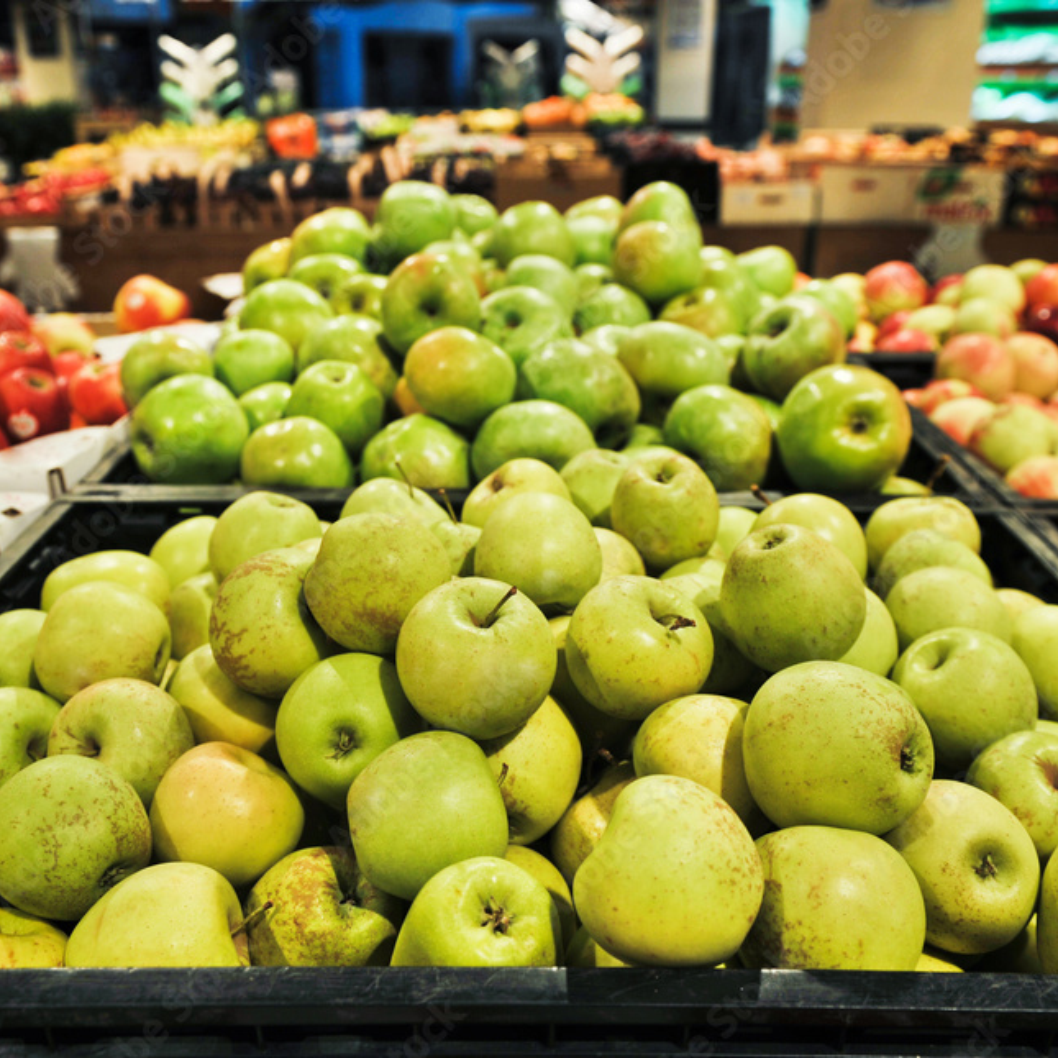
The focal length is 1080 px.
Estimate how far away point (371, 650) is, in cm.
46.2
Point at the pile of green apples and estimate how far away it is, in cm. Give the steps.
Pixel: (515, 351)
Edges: (122, 364), (883, 378)
Size in pixels = √((883 - 122)² + (378 - 364)²) = 761 px
True size ≈ 50.4 cm
Depth = focal length · true size / size in pixels = 1080 · 50.4 / 761 = 71.5 cm
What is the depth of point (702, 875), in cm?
35.9
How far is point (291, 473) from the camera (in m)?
0.65
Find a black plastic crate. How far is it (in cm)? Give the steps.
Pixel: (919, 468)
Edges: (79, 487), (985, 468)
Size in pixels = √((985 - 79)² + (487 - 468)²) = 906 px
True size ≈ 58.6 cm
Depth = focal length · true size / size in pixels = 1080 · 58.6 / 906 = 69.9 cm
